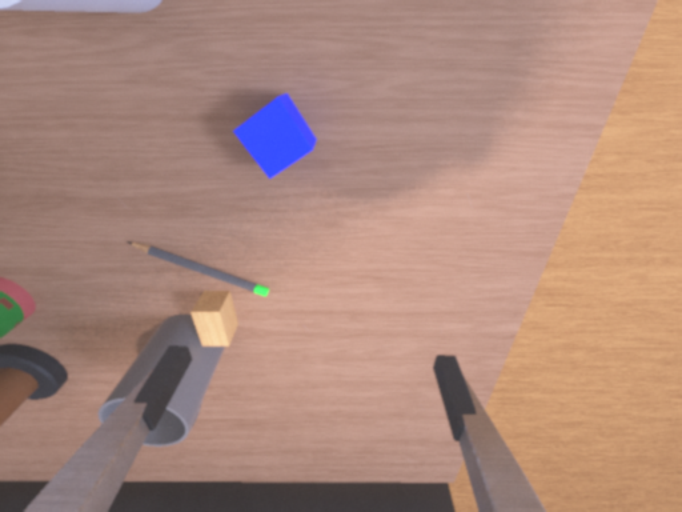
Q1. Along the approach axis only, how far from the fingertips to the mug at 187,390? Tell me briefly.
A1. The mug at 187,390: 10.6 centimeters.

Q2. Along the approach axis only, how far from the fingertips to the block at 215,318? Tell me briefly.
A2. The block at 215,318: 15.4 centimeters.

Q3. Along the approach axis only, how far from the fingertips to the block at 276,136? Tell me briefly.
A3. The block at 276,136: 14.9 centimeters.

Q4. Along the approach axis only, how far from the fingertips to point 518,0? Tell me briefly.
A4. Point 518,0: 19.0 centimeters.

